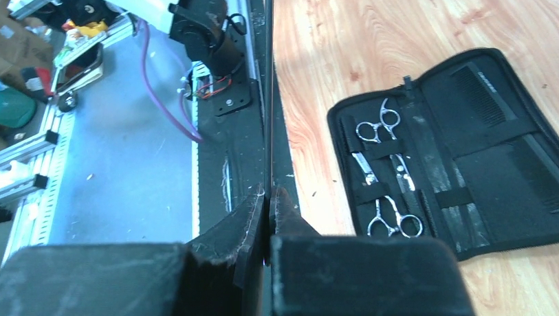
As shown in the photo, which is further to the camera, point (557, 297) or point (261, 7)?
point (261, 7)

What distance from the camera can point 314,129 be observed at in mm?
418

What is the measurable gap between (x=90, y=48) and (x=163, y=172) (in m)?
0.484

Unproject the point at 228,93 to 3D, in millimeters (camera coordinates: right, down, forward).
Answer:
(-86, -110, 502)

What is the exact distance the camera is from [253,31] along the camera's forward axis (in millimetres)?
552

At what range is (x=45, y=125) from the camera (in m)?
0.723

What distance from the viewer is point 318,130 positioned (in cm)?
41.4

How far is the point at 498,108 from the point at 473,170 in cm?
7.4

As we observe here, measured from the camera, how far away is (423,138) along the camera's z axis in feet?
1.130

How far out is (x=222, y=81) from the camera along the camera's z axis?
51.9 centimetres

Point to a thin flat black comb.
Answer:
[267,96]

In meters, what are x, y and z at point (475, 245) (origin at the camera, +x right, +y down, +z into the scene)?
(0.193, 0.086, 0.286)

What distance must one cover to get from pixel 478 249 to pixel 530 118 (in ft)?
0.468

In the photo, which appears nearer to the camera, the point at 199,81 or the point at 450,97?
the point at 450,97

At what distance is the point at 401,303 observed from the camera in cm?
2.9

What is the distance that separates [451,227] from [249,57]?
40.9 cm

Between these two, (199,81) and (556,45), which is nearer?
(556,45)

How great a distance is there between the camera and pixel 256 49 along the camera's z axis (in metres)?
0.530
